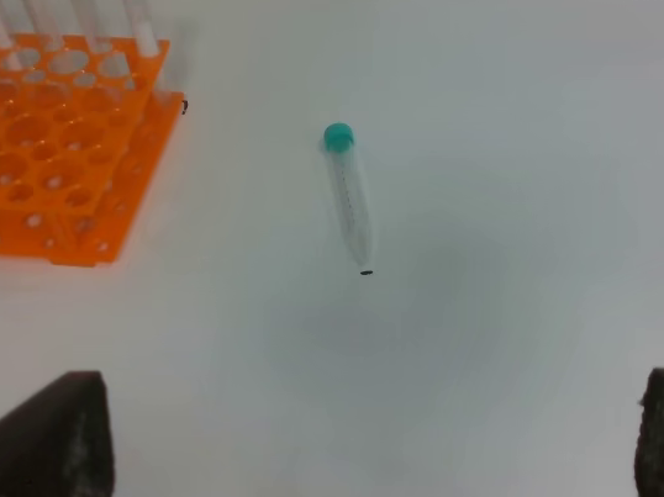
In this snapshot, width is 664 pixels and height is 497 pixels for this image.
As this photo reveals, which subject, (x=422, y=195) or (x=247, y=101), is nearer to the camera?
(x=422, y=195)

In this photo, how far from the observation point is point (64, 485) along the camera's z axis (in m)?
0.10

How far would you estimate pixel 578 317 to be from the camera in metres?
0.44

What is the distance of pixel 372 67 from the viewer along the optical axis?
1.962 feet

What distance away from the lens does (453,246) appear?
1.562 feet

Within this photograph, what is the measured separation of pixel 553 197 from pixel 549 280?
0.07 m

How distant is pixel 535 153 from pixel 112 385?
319mm

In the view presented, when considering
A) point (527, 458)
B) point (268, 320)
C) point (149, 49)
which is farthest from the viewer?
point (149, 49)

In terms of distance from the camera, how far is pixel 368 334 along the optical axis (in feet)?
1.44

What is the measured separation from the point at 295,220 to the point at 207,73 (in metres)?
0.18

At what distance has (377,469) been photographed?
387mm

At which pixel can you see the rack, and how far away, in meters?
[41, 169], 0.470 meters

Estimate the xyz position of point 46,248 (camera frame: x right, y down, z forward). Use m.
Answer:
(-0.183, 0.000, 0.483)

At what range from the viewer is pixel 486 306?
445 millimetres

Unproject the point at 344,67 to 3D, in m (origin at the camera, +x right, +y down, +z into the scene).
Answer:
(0.011, -0.147, 0.600)

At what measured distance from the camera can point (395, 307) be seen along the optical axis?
0.45 m

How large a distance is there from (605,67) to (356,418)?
35.4cm
